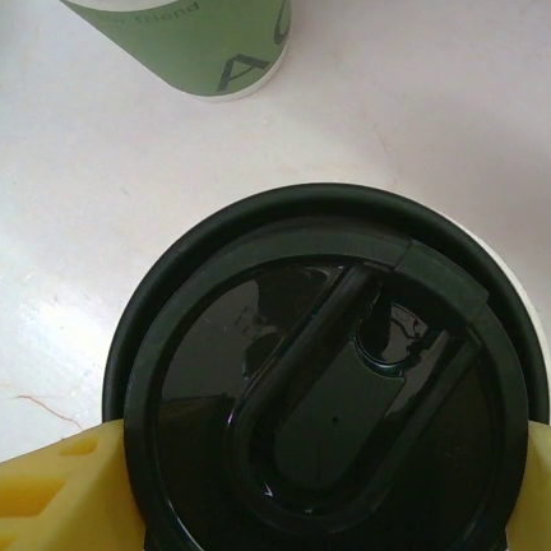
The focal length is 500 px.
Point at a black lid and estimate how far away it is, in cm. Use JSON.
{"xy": [329, 393], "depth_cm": 8.4}
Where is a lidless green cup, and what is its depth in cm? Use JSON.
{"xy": [208, 29], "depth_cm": 14.8}
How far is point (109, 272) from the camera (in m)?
0.223
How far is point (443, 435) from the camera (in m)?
0.085
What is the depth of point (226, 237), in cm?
9.7
